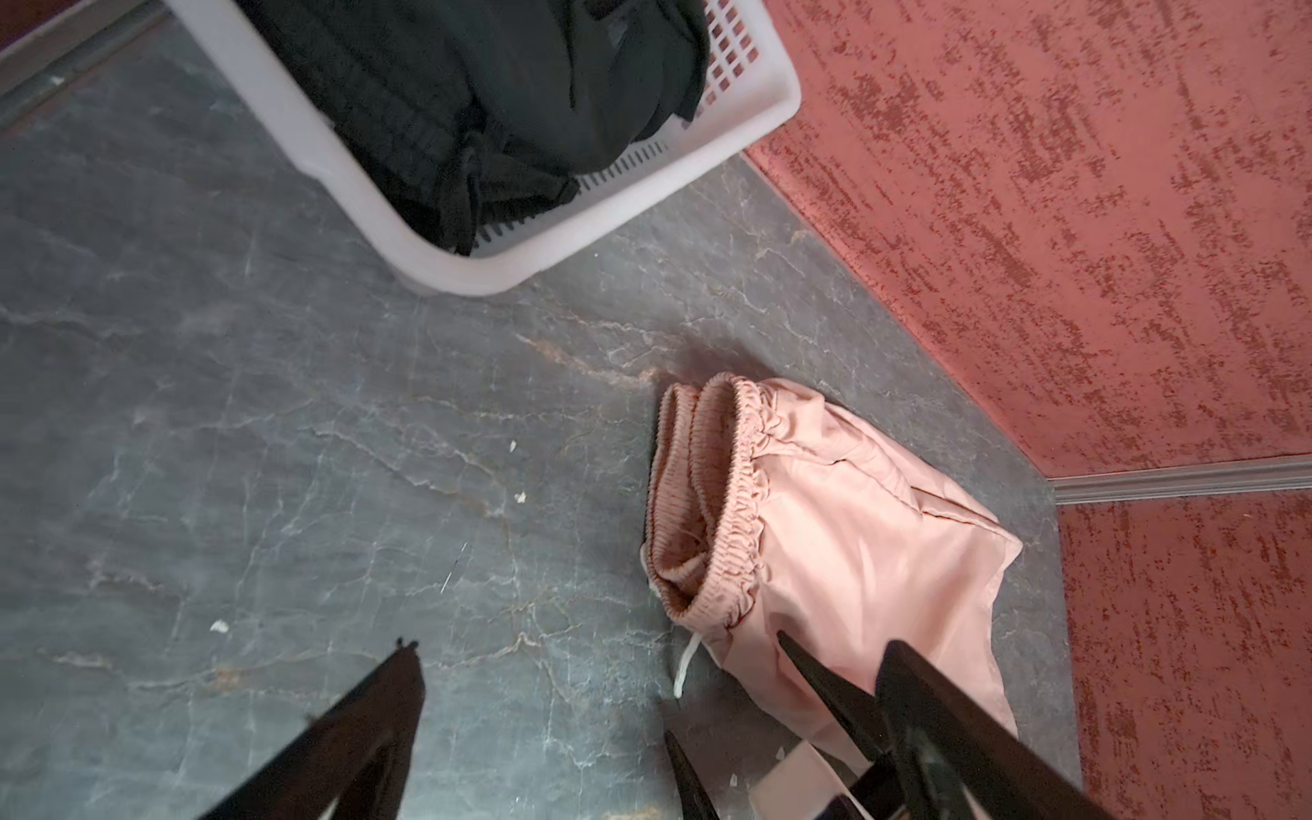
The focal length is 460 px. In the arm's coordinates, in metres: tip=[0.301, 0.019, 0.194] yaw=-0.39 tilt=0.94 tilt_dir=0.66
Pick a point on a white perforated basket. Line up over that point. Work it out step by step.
White perforated basket: at (754, 92)
Where the gripper would land: (443, 609)
Offset right in the image ≈ 0.168 m
Offset up in the image ≈ 0.354 m
Image right, in the arm's axes = (cos(yaw), sin(yaw)) = (cos(-0.39), sin(-0.39)) = (0.925, -0.380)
Image up, in the arm's axes = (-sin(yaw), cos(yaw)) = (0.380, 0.925)
Move = offset right × image right + offset up × image up = 0.168 × (0.925, -0.380) + 0.354 × (0.380, 0.925) = (0.290, 0.264) m
New position = tip + move = (0.301, 0.019) + (0.290, 0.264) = (0.591, 0.283) m
Distance to move = √(0.290² + 0.264²) = 0.392 m
Lined up before the move (within 0.02 m)? 0.392 ≥ 0.02, so no
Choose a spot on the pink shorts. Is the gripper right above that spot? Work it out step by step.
Pink shorts: at (813, 536)
Where the gripper would land: (443, 609)
Offset right in the image ≈ 0.244 m
Offset up in the image ≈ 0.039 m
Image right, in the arm's axes = (cos(yaw), sin(yaw)) = (cos(-0.39), sin(-0.39)) = (0.925, -0.380)
Image up, in the arm's axes = (-sin(yaw), cos(yaw)) = (0.380, 0.925)
Move = offset right × image right + offset up × image up = 0.244 × (0.925, -0.380) + 0.039 × (0.380, 0.925) = (0.241, -0.057) m
New position = tip + move = (0.301, 0.019) + (0.241, -0.057) = (0.542, -0.038) m
Distance to move = √(0.241² + (-0.057)²) = 0.248 m
Lined up (within 0.02 m)? 0.248 ≥ 0.02, so no
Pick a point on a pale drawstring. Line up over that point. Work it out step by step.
Pale drawstring: at (680, 673)
Where the gripper would land: (443, 609)
Offset right in the image ≈ 0.154 m
Offset up in the image ≈ -0.045 m
Image right, in the arm's axes = (cos(yaw), sin(yaw)) = (cos(-0.39), sin(-0.39)) = (0.925, -0.380)
Image up, in the arm's axes = (-sin(yaw), cos(yaw)) = (0.380, 0.925)
Move = offset right × image right + offset up × image up = 0.154 × (0.925, -0.380) + (-0.045) × (0.380, 0.925) = (0.125, -0.100) m
New position = tip + move = (0.301, 0.019) + (0.125, -0.100) = (0.426, -0.081) m
Distance to move = √(0.125² + (-0.100)²) = 0.160 m
Lined up before the move (within 0.02 m)? 0.160 ≥ 0.02, so no
